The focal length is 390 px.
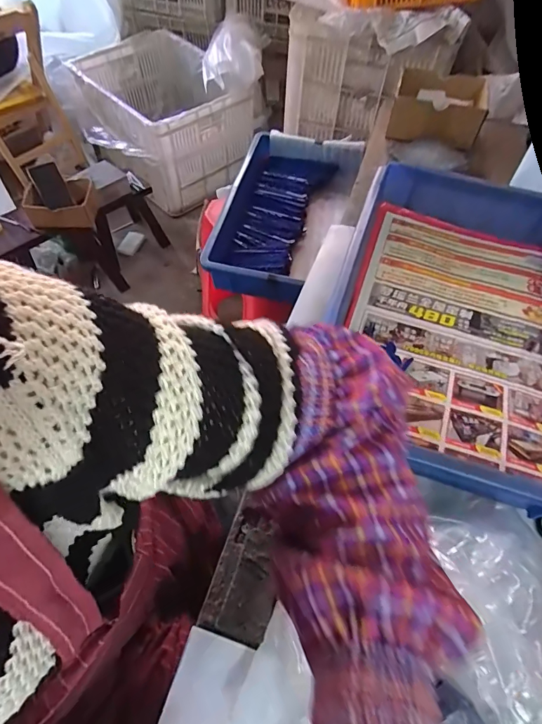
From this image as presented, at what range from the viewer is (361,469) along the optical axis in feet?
0.715

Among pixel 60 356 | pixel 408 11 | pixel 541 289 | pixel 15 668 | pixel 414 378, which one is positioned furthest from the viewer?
pixel 408 11

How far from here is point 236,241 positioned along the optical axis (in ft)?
2.540

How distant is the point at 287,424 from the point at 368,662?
0.106 m

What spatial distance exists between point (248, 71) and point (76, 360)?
1.544 m

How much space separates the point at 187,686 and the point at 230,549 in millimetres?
102

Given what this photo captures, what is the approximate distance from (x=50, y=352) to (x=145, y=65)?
1.894 meters

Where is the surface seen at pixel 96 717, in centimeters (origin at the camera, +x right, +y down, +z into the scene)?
(-15.0, 30.5, 33.8)

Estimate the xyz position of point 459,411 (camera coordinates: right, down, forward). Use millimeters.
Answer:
(207, 54, 431)

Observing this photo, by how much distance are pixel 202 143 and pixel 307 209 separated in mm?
754

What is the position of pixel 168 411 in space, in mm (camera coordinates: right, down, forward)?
(-44, 21, 168)

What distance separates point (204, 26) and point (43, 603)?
220.2 centimetres

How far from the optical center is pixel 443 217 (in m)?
0.595

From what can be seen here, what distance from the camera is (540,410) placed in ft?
1.415

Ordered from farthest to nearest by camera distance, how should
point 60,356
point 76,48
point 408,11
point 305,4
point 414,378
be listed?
1. point 76,48
2. point 305,4
3. point 408,11
4. point 414,378
5. point 60,356

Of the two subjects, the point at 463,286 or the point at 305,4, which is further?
the point at 305,4

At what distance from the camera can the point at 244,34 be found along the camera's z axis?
1.303 m

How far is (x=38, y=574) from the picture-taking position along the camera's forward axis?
16.0 cm

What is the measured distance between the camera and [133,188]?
126.8cm

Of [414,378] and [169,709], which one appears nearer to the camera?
[169,709]

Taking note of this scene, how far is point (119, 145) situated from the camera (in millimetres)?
1347

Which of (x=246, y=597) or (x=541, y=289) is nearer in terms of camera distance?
(x=246, y=597)

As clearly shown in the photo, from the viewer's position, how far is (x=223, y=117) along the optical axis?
4.506 ft
